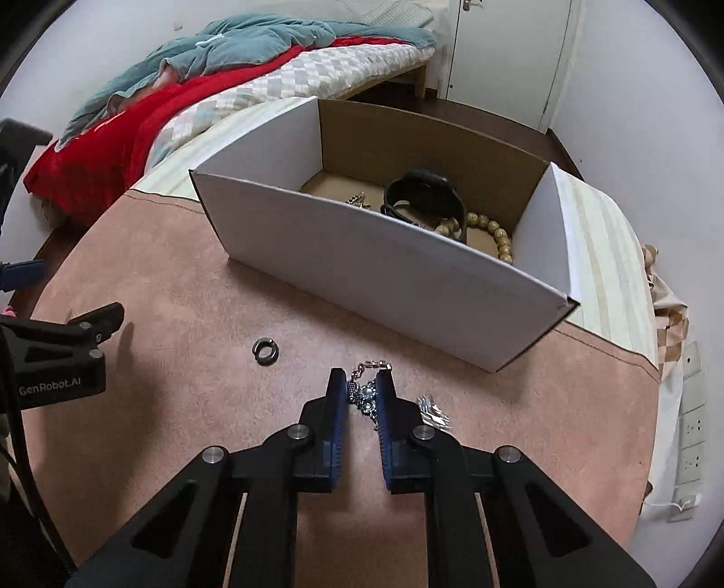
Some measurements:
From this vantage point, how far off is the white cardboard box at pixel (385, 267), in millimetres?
109 millimetres

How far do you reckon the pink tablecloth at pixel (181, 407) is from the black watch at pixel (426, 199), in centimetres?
20.1 centimetres

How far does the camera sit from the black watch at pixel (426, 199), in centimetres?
18.1 centimetres

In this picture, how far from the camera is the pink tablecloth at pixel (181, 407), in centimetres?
12.0 centimetres

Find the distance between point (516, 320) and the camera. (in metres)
0.096 metres

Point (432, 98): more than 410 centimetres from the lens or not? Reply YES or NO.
NO

